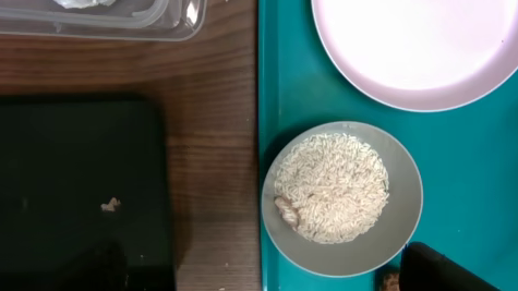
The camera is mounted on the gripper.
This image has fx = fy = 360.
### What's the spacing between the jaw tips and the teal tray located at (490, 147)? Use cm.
29.2 centimetres.

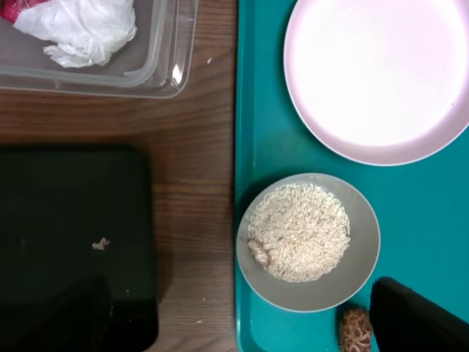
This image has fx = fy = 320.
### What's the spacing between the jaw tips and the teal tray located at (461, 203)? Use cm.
30.9 centimetres.

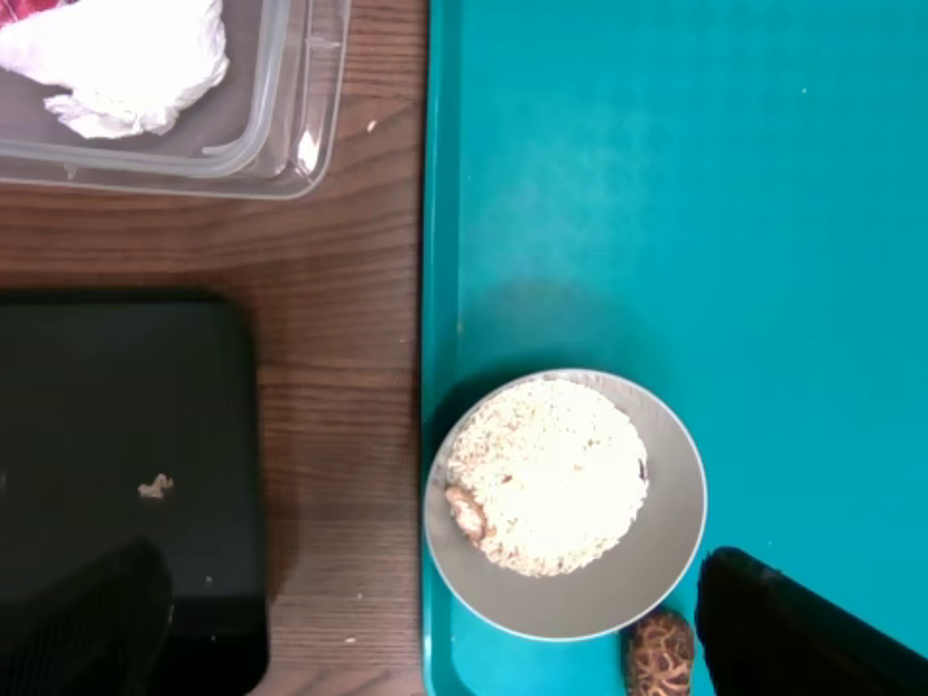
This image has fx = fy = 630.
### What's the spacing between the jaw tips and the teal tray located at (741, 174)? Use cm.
27.2 centimetres.

